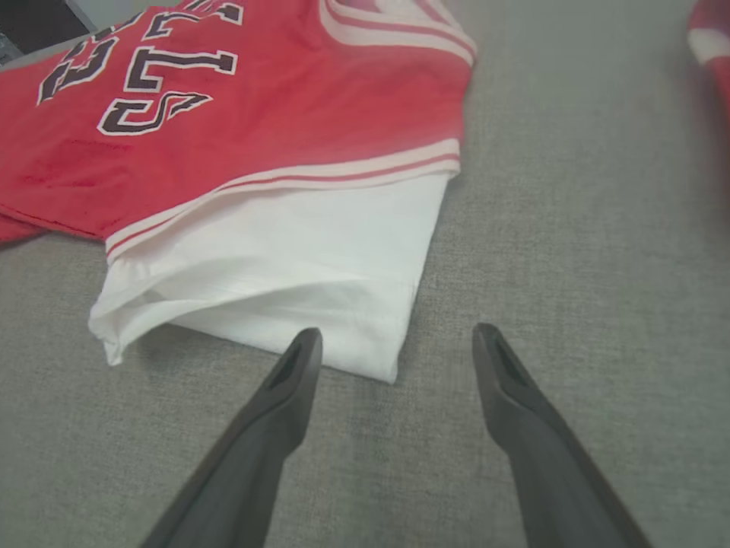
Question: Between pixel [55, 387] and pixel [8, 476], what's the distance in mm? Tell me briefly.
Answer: Straight line: 40 mm.

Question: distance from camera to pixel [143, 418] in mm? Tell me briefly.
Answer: 147 mm or so.

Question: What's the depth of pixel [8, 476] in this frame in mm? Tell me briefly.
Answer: Approximately 162 mm.

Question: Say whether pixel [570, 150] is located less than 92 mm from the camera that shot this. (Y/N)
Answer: N

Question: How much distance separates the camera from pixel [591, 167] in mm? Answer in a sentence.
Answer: Pixel [591, 167] sits about 140 mm away.

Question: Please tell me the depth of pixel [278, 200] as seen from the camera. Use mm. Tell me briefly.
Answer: Estimated at 163 mm.

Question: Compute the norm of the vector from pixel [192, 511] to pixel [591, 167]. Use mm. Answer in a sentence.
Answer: They're about 161 mm apart.

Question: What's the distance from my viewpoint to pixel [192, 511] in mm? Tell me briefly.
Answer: Estimated at 58 mm.

